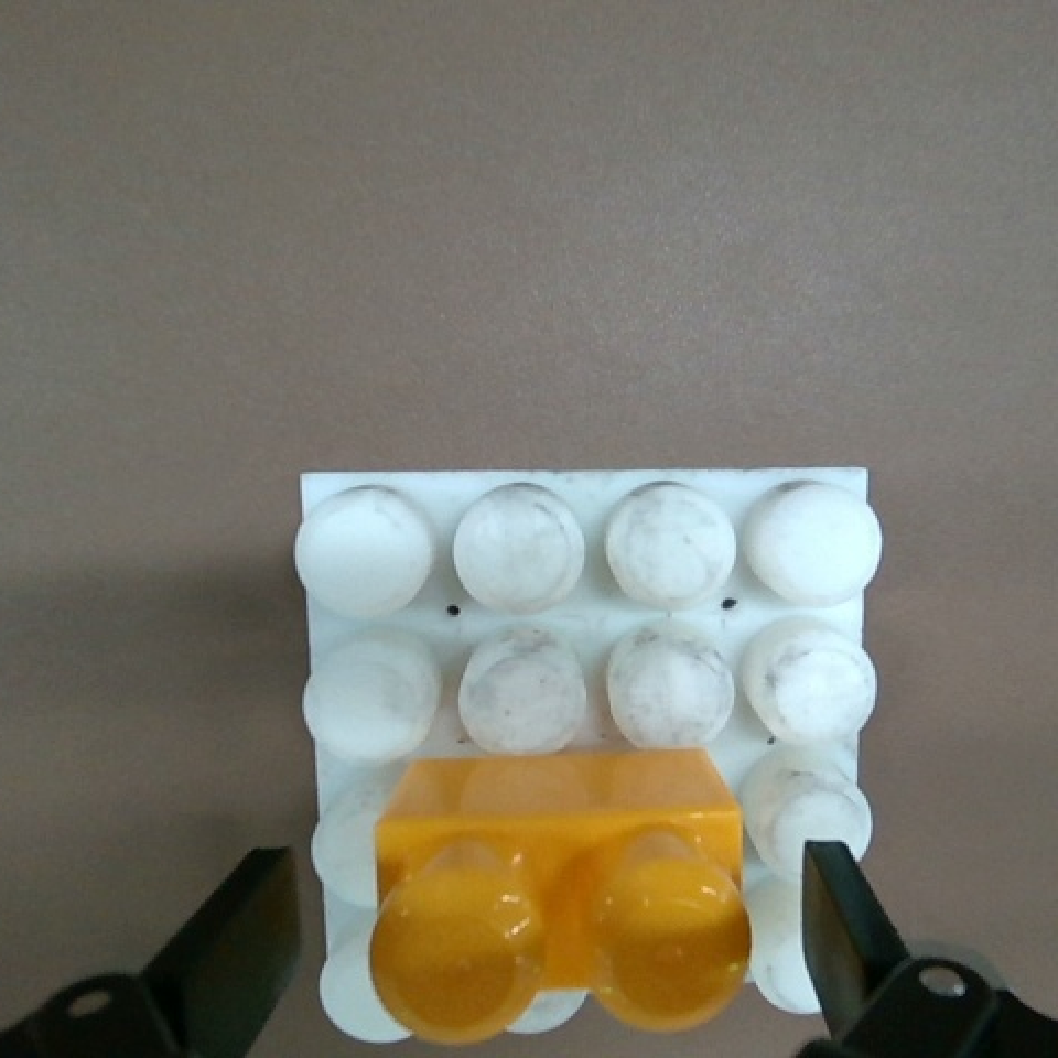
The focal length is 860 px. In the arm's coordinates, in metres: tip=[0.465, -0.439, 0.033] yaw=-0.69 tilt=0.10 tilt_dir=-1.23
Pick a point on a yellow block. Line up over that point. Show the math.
Yellow block: at (560, 880)
Going straight down, the gripper lands at: (555, 861)
Gap right in the picture ≈ 0.001 m
Gap up in the picture ≈ 0.005 m (as if seen from straight overhead; perspective puts the point's pixel below the landing spot)
Picture right, in the arm's axes = (cos(yaw), sin(yaw)) = (cos(-0.69), sin(-0.69)) = (0.771, -0.637)
Picture up, in the arm's axes = (-sin(yaw), cos(yaw)) = (0.637, 0.771)
Move = gap right × picture right + gap up × picture up = 0.001 × (0.771, -0.637) + 0.005 × (0.637, 0.771) = (0.004, 0.003) m
New position = tip + move = (0.465, -0.439) + (0.004, 0.003) = (0.469, -0.436) m
Distance to move = √(0.004² + 0.003²) = 0.005 m
Already lined up (within 0.02 m)? 0.005 < 0.02, so yes
